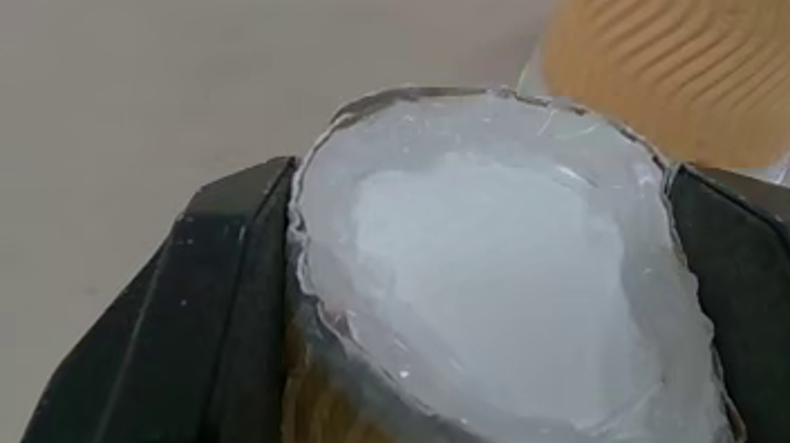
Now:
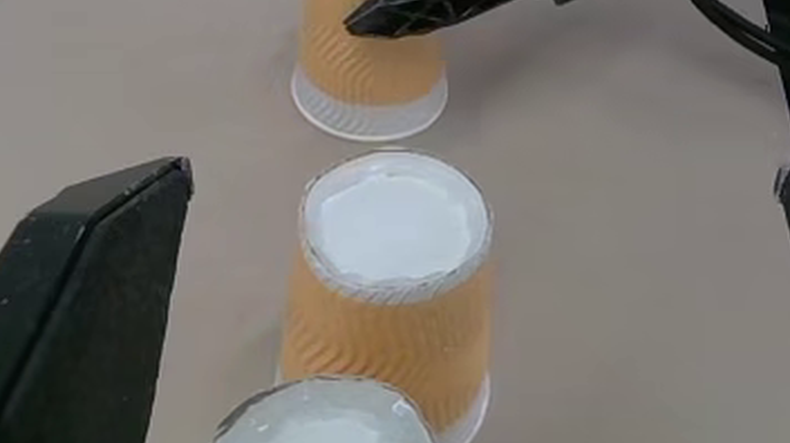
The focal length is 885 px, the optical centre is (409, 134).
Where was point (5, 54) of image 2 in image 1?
out of view
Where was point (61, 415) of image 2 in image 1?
on the gripper
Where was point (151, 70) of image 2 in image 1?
out of view
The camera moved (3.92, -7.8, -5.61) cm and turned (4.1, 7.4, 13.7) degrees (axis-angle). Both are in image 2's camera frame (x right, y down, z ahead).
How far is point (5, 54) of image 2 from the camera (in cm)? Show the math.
Same point in image 1: out of view, so can't triangulate
Depth by eye ≈ 39.9 cm
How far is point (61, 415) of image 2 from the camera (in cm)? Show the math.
Same point in image 1: it moves with the camera, so can't triangulate
Depth by eye ≈ 6.7 cm
